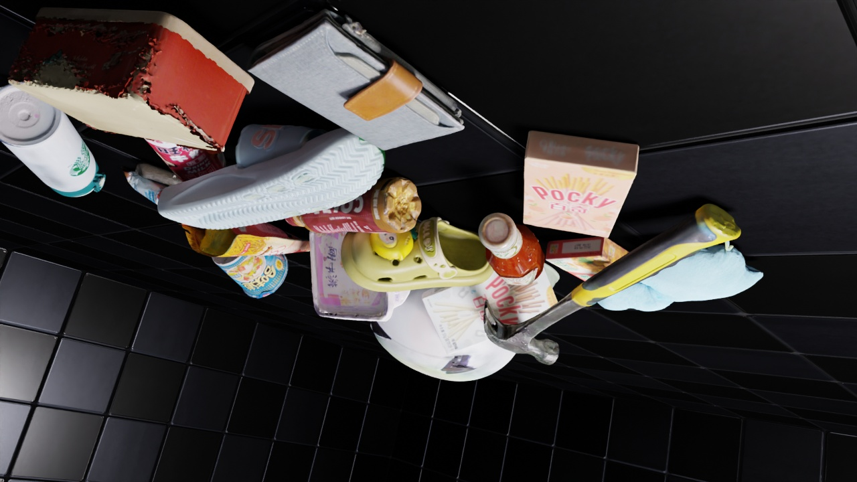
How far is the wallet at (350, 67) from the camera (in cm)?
43.9
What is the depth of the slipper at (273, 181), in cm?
58.6
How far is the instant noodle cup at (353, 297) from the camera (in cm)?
82.7
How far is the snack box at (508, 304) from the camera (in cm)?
77.5
